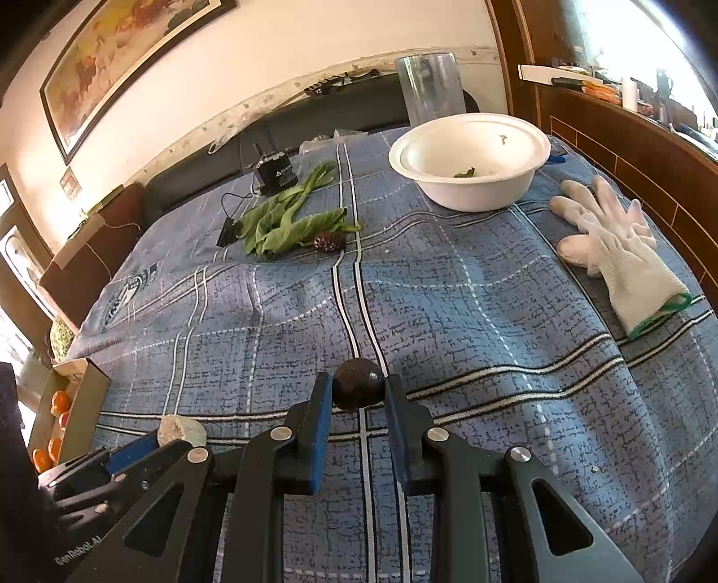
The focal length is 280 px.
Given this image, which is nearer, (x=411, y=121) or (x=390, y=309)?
(x=390, y=309)

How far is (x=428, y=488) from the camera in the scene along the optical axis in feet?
0.209

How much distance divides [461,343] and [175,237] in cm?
51.6

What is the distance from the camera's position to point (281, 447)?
71 millimetres

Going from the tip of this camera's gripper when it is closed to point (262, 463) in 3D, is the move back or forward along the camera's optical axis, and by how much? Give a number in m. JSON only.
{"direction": "back", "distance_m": 0.065}

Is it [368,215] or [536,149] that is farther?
[368,215]

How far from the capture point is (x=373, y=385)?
116mm

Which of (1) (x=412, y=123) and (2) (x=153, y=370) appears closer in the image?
(2) (x=153, y=370)

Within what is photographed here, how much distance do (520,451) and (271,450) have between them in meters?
0.074

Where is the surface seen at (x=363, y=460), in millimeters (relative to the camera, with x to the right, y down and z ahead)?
(4, 71, 116)

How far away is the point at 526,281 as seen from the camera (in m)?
0.146

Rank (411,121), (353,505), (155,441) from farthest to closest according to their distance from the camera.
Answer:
(411,121), (155,441), (353,505)

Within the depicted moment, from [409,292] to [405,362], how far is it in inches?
1.64

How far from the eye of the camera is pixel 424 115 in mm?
281

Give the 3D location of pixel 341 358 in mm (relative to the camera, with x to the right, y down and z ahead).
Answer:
(-8, 28, 156)

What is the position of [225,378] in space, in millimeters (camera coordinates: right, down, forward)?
(-89, 47, 170)

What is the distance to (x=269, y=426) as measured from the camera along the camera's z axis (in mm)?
139

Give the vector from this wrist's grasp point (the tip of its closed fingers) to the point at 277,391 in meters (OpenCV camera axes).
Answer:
(-0.047, 0.012, 0.025)

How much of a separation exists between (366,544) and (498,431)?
0.249ft

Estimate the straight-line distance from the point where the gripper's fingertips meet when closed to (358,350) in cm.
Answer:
2.8

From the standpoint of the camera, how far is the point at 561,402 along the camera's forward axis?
9.5cm

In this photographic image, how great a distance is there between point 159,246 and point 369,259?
0.463 meters

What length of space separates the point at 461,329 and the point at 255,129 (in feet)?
4.288

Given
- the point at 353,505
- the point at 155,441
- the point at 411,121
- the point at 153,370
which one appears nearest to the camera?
the point at 353,505

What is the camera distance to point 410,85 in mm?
258

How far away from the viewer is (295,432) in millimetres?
80

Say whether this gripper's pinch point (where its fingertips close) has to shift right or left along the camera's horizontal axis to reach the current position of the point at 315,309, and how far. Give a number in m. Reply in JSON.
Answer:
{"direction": "left", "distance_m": 0.026}
